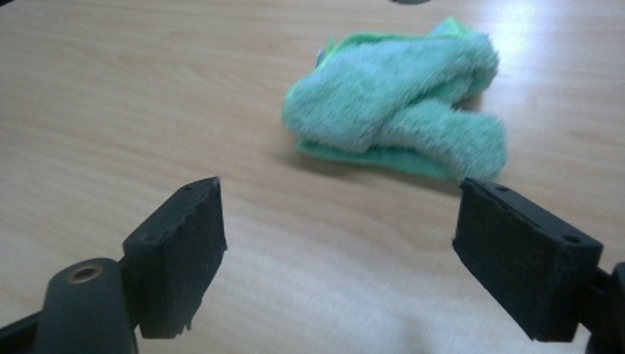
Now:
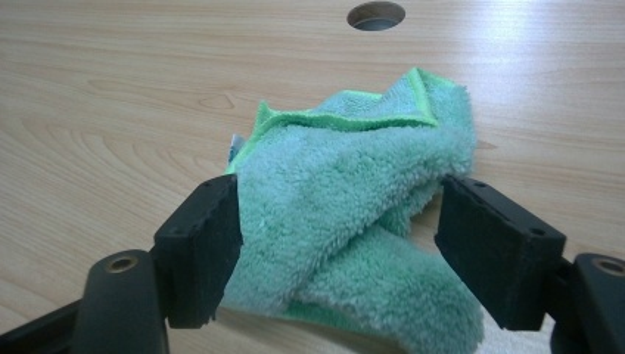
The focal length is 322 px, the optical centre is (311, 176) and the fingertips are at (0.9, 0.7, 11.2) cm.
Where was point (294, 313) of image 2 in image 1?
[371, 155]
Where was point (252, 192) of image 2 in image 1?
[349, 67]
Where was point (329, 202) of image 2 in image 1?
[404, 70]
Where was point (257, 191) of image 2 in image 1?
[352, 66]
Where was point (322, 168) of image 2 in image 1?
[396, 54]
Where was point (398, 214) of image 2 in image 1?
[446, 93]
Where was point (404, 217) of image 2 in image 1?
[449, 98]
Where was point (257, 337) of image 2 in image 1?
[340, 177]
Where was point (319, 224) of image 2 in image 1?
[398, 84]
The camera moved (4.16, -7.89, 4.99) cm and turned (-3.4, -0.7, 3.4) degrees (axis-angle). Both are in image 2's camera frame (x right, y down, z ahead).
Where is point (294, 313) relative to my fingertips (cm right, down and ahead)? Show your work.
Same point in image 1: (371, 155)
Lens distortion: small
With the camera's turn undone = (371, 155) rotated by (3.4, 0.7, -3.4) degrees = (374, 132)
Shift in y = 132 - 313 = -181 px
Pixels from centre = 132 - 176 = -44 px
Depth = (focal length × move down - pixels from centre × move ahead) / shift = (322 × (-7.89) - (-44) × 4.99) / (-181) = (-2540.58 - (-219.56)) / (-181) = -2321.02 / (-181) = 12.8 cm
Right of the camera = (x - centre x) × depth / focal length = (294 - 311) × 12.8 / 322 = -0.7 cm
Down from the camera = (y - centre y) × depth / focal length = (313 - 176) × 12.8 / 322 = 5.4 cm
Offset = (right, down, depth) - fingertips = (-0.7, 5.4, 12.8) - (0.9, 0.7, 11.2) = (-1.6, 4.7, 1.6) cm
Between the fingers? no
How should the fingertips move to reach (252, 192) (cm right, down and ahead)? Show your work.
Same point in image 1: (349, 67)
Lens distortion: small
With the camera's turn undone = (349, 67) rotated by (3.4, 0.7, -3.4) degrees = (347, 43)
Shift in y = 43 - 192 = -149 px
Pixels from centre = 43 - 176 = -133 px
Depth = (focal length × move down - pixels from centre × move ahead) / shift = (322 × (-7.89) - (-133) × 4.99) / (-149) = (-2540.58 - (-663.67)) / (-149) = -1876.91 / (-149) = 12.6 cm
Right of the camera = (x - centre x) × depth / focal length = (252 - 311) × 12.6 / 322 = -2.3 cm
Down from the camera = (y - centre y) × depth / focal length = (192 - 176) × 12.6 / 322 = 0.6 cm
Offset = (right, down, depth) - fingertips = (-2.3, 0.6, 12.6) - (0.9, 0.7, 11.2) = (-3.2, -0.1, 1.4) cm
Between the fingers? maybe
